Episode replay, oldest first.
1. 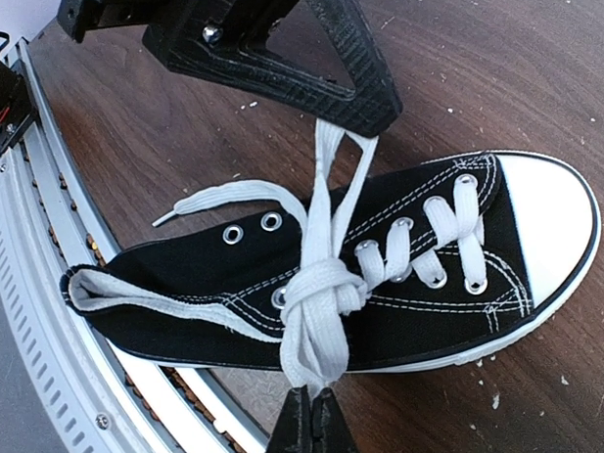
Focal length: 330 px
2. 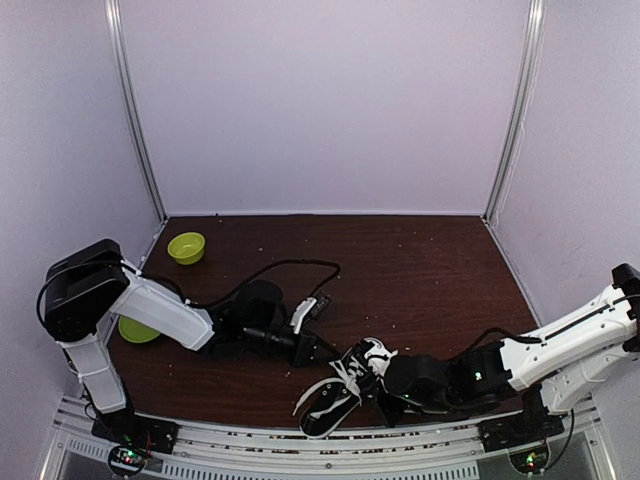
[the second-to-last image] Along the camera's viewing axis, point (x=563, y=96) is 16 centimetres out.
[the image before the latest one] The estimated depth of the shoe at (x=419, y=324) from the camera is 12 centimetres.
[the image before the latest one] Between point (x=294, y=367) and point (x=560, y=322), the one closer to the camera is point (x=294, y=367).
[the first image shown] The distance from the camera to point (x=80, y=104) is 25 centimetres.
